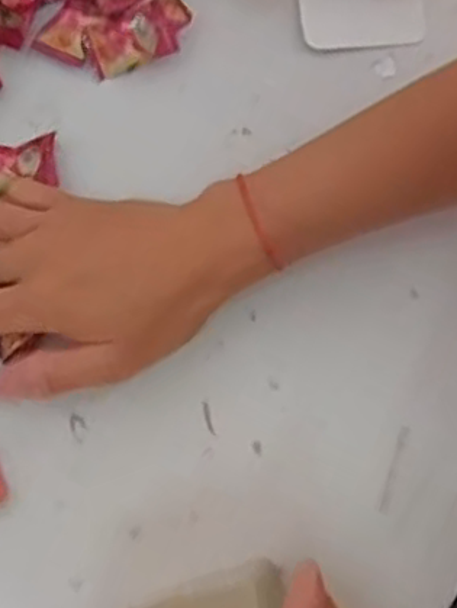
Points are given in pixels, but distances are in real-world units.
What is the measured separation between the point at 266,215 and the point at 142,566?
162 mm

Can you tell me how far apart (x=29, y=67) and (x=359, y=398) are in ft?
0.826

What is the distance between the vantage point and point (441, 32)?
44.9 centimetres

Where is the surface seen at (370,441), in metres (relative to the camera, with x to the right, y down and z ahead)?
(0.067, 0.064, 0.411)

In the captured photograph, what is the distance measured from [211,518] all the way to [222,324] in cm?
8.8

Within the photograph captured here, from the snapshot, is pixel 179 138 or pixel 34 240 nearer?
pixel 34 240

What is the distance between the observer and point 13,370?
406 millimetres

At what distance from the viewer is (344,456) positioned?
412 mm

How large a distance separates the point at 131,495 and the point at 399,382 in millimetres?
134

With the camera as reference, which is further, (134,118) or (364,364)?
(134,118)

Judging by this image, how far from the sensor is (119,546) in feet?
1.345

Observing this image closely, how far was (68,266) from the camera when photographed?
0.403 meters

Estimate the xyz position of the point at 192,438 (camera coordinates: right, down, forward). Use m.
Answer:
(-0.016, 0.061, 0.417)

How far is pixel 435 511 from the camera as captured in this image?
0.400 metres

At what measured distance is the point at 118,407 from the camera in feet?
1.412

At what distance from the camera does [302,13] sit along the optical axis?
1.492ft

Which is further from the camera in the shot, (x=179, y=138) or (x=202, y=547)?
(x=179, y=138)

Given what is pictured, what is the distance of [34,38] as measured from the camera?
0.471 metres

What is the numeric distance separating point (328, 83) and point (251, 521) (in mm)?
226

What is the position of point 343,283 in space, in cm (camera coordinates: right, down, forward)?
(5.7, -1.0, 42.3)

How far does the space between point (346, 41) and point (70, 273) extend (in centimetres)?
19.4
